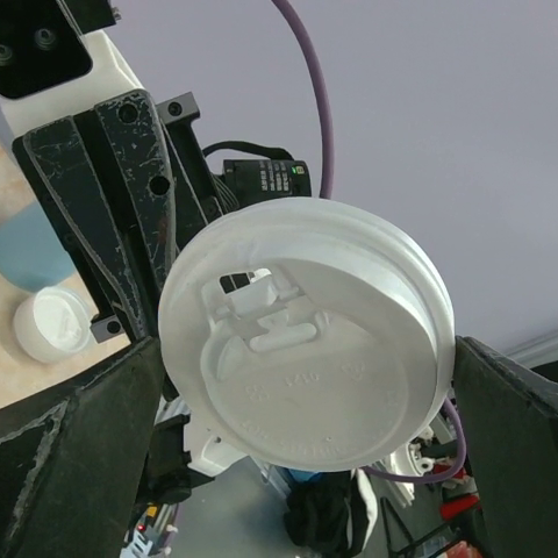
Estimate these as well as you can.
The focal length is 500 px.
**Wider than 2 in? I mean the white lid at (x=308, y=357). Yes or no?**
Yes.

